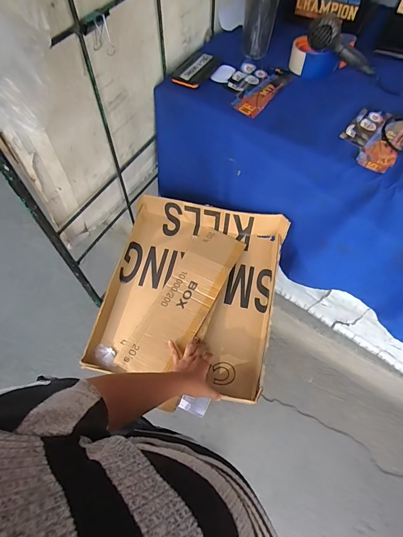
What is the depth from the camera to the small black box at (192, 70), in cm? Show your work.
Edges: (179, 85), (212, 55)
True size across the line of sight ~ 10.3 cm
Apparent size = sqrt((212 - 179)**2 + (85 - 55)**2) = 45 px
Focal length ~ 320 px
Distance from the camera = focal length * true size / apparent size = 320 * 10.3 / 45 = 73.2 cm
